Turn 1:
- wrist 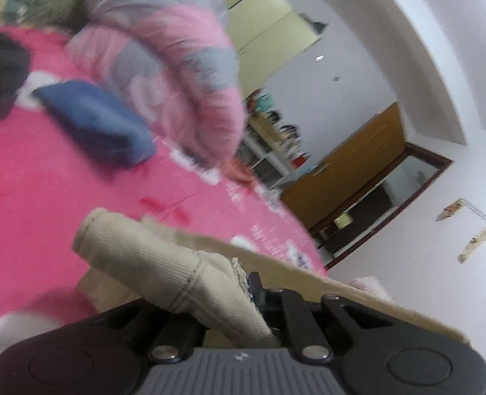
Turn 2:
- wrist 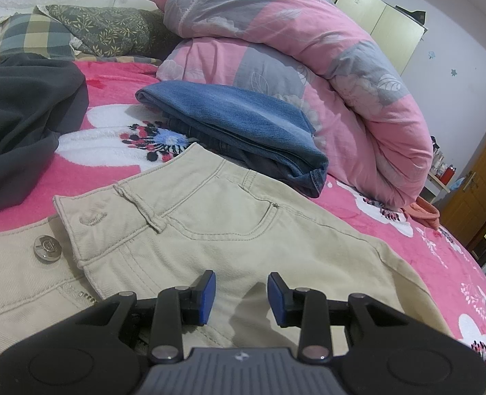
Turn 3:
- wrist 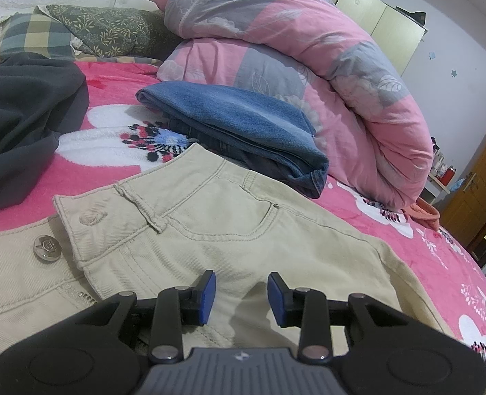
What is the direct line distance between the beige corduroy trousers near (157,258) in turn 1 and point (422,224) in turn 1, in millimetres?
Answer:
Looks like 2401 mm.
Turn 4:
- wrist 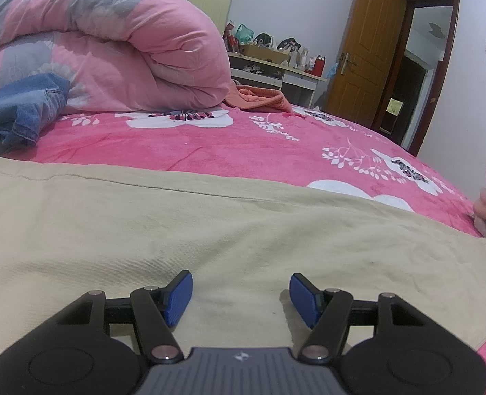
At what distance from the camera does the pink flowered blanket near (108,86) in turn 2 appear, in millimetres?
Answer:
369 mm, roughly.
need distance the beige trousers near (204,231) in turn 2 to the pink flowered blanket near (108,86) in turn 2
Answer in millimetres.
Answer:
Around 349 mm, point to point.
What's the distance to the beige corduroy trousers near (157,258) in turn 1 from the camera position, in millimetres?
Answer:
About 74 mm.
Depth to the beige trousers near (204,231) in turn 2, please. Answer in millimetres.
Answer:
Depth: 187 mm.
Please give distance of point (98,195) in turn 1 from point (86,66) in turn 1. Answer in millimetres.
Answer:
Best guess: 515 mm.
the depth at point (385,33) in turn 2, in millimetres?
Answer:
Its depth is about 1471 mm.
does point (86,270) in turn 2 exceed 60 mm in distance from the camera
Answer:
Yes
